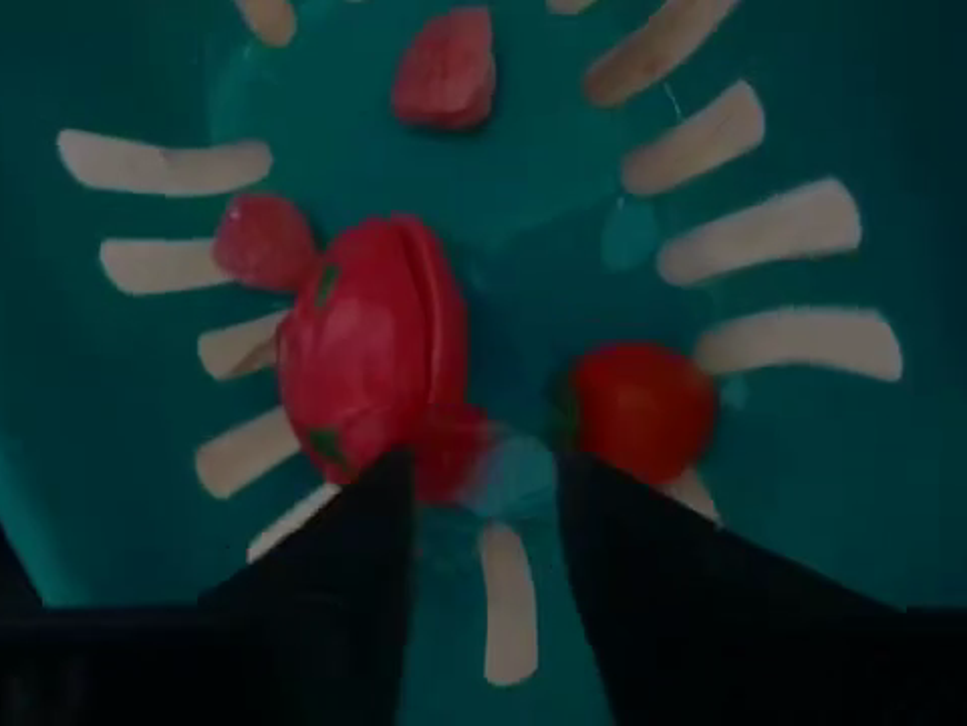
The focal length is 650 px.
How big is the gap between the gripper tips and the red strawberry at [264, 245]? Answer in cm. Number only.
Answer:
9.8
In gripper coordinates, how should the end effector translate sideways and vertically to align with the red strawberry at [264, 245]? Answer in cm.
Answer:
left 5.4, up 2.7
